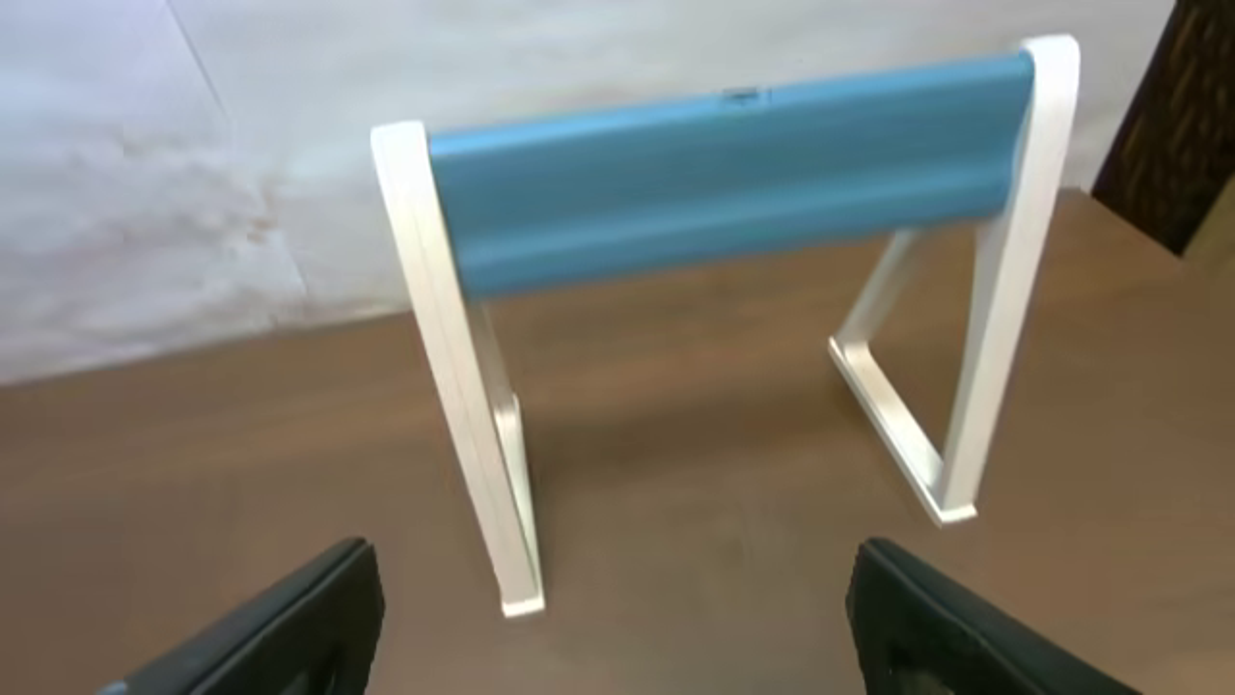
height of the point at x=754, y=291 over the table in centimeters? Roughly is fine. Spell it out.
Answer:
Zero centimetres.
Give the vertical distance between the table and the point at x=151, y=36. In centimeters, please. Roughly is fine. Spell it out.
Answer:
Twenty-five centimetres.
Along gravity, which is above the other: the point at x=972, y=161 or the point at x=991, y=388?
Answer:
The point at x=972, y=161.
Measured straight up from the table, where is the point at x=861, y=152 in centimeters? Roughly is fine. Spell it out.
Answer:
Twenty-five centimetres.
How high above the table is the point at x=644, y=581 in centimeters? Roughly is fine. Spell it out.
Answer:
Zero centimetres.
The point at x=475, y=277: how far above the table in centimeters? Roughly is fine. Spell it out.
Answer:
Twenty-two centimetres.
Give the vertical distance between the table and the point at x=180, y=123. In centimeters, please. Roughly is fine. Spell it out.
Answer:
Nineteen centimetres.
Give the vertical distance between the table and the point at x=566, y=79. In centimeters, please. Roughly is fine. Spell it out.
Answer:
Eighteen centimetres.
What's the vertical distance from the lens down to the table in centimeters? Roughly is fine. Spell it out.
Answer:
Thirty-nine centimetres.
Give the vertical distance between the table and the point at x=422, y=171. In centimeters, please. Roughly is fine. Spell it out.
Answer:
Twenty-seven centimetres.
